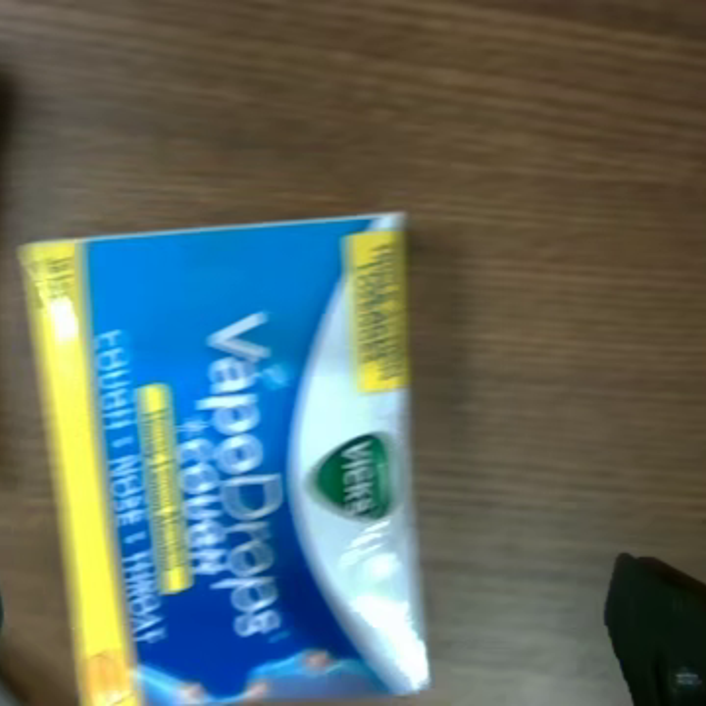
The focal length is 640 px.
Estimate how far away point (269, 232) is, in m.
0.135
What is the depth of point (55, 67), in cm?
15.7
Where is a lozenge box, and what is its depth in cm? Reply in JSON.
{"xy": [222, 340], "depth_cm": 13.6}
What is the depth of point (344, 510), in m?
0.139
